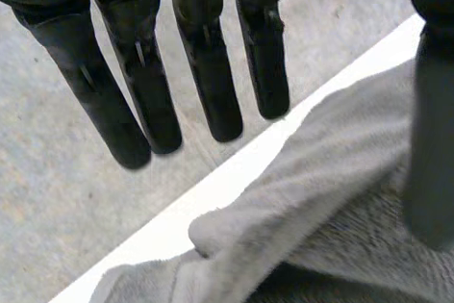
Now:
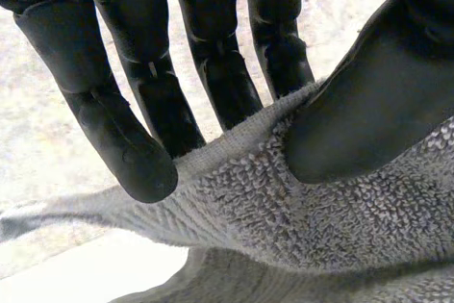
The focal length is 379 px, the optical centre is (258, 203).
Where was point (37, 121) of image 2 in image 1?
out of view
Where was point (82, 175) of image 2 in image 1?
[51, 226]
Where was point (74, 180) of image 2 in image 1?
[46, 232]
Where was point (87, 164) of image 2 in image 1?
[53, 216]
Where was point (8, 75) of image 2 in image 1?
out of view
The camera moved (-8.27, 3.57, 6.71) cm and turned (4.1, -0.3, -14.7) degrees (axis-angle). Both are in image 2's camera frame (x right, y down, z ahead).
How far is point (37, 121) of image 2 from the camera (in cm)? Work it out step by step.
Same point in image 1: out of view, so can't triangulate
Estimated depth ≈ 52.7 cm
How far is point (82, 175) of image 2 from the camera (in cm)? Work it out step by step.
Same point in image 1: (51, 226)
Lens distortion: small
Without the rotation = (51, 226) rotated by (-4.1, 0.3, 14.7) degrees = (51, 200)
Parallax in x = 51 − 82 = -31 px
Pixels from centre = 51 − 258 = -207 px
Depth = (focal length × move right − pixels from centre × move ahead) ÷ parallax = (379 × (-8.27) − (-207) × 6.71) ÷ (-31) = (-3134.33 − (-1388.97)) ÷ (-31) = -1745.36 ÷ (-31) = 56.3 cm
